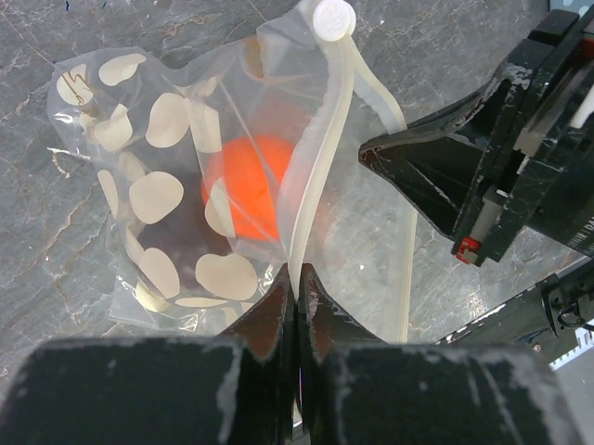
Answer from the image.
camera depth of the spot at pixel 152,322: 32 centimetres
camera depth of the spot at pixel 70,279: 29 centimetres
camera depth of the spot at pixel 161,80: 28 centimetres
camera depth of the spot at pixel 121,230: 30 centimetres
camera depth of the spot at pixel 445,48: 34 centimetres
camera depth of the spot at pixel 468,242: 18 centimetres
